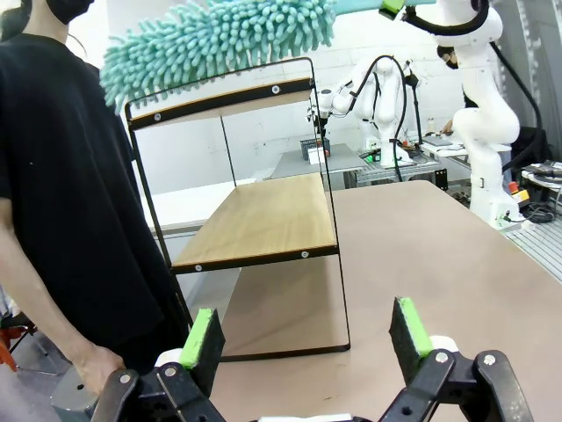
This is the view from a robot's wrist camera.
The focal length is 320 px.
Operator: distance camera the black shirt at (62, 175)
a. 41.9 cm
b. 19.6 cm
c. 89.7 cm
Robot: a
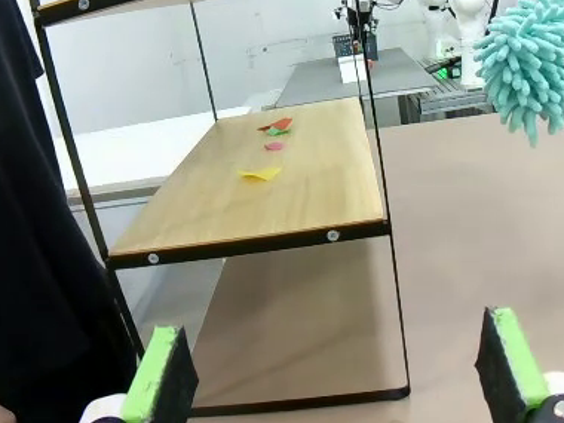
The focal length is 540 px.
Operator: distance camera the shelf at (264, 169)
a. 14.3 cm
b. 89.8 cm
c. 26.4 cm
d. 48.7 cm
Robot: d
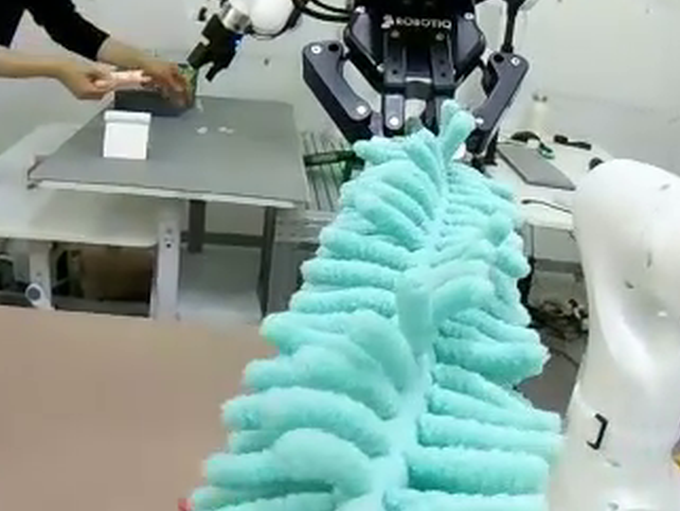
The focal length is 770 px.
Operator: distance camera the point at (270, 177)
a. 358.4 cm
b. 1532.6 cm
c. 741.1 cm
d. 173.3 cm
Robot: d
